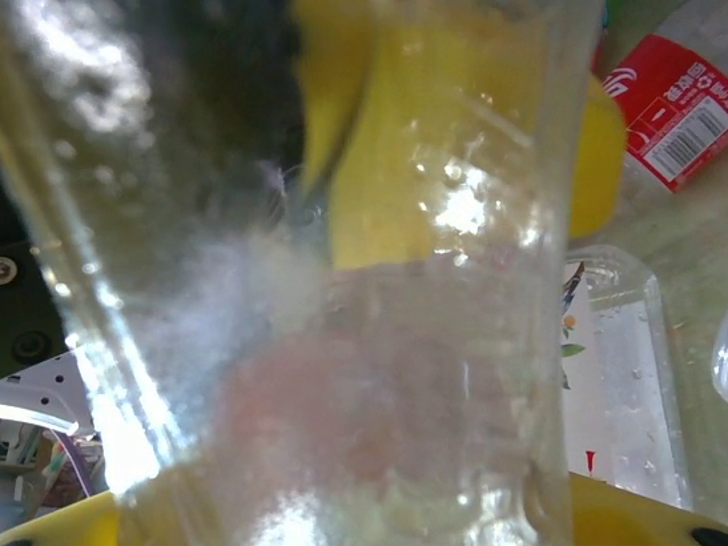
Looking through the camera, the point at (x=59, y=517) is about 69 mm away.
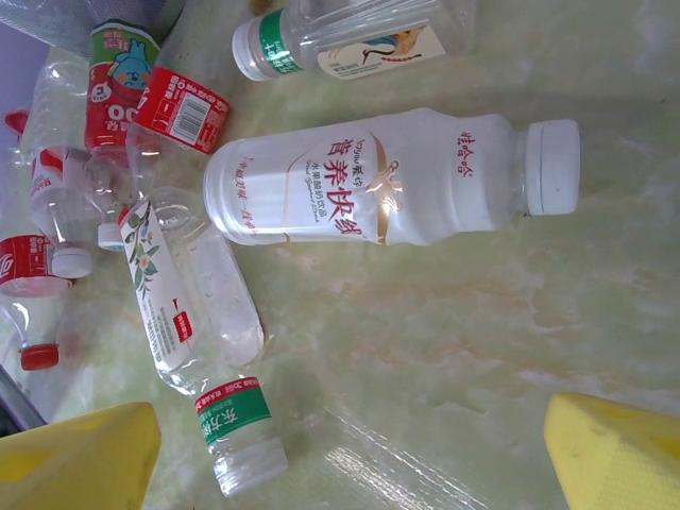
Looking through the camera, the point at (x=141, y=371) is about 358 mm away.
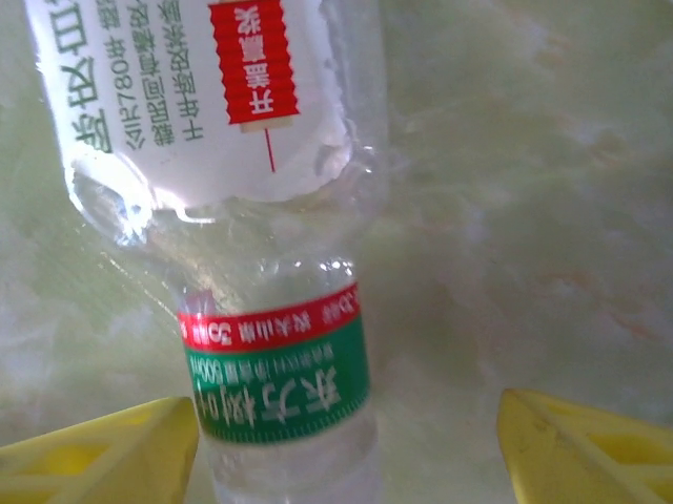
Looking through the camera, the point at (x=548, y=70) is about 112 mm away.
